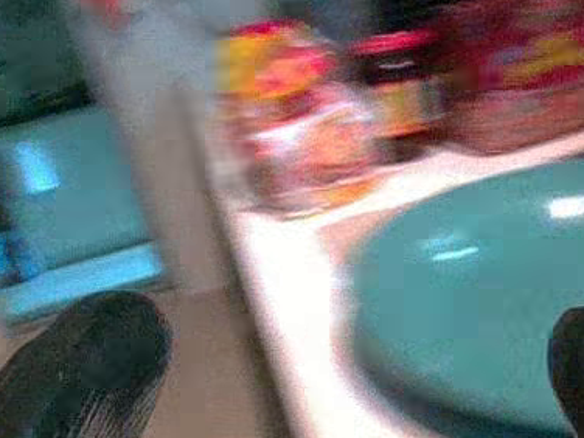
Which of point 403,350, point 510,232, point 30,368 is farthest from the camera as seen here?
point 510,232

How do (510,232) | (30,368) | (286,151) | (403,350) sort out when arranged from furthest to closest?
(286,151), (510,232), (403,350), (30,368)

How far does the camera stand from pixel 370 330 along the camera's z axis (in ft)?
0.761

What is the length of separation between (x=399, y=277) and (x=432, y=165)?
0.819 ft

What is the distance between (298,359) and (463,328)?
0.074 meters

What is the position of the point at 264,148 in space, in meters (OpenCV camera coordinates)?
(-0.019, -0.049, 0.458)

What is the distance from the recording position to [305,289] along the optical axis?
356 millimetres

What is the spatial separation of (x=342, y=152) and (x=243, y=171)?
85mm

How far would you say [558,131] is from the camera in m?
0.505

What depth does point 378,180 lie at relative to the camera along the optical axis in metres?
0.493

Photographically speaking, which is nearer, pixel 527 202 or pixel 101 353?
pixel 101 353

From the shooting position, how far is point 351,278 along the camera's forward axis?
276mm

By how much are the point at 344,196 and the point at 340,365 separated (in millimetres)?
220

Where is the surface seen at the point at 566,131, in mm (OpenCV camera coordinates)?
(219, -70, 506)

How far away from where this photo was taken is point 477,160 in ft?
1.667

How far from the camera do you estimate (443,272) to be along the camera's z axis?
30.8 cm

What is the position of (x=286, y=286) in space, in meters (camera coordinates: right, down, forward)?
(-0.003, 0.040, 0.368)

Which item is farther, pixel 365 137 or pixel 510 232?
pixel 365 137

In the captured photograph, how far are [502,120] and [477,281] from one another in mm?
232

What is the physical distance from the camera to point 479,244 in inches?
12.82

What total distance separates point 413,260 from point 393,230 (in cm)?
2.0

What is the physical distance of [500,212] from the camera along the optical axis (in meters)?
0.340
